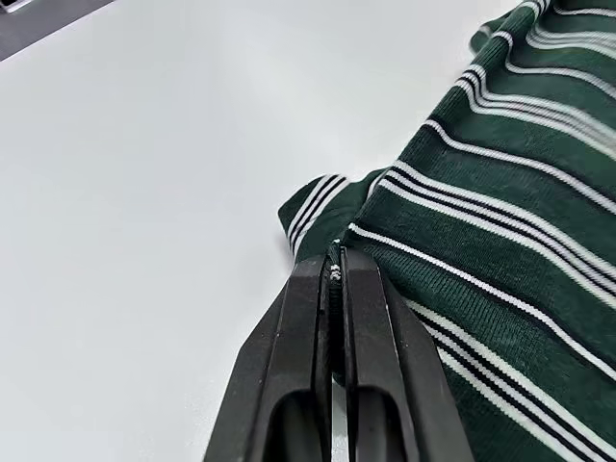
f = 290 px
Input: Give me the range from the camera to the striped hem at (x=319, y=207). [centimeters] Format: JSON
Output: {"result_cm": 11.1}
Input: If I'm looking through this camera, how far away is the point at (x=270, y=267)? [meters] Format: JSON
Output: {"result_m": 0.127}
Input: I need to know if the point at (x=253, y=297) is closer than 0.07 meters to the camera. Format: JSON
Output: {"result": false}
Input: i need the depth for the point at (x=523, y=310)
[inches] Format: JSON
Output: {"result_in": 3.4}
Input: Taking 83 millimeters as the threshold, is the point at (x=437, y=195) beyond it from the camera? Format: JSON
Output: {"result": true}
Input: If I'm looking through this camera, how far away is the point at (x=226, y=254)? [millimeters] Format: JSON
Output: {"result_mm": 131}
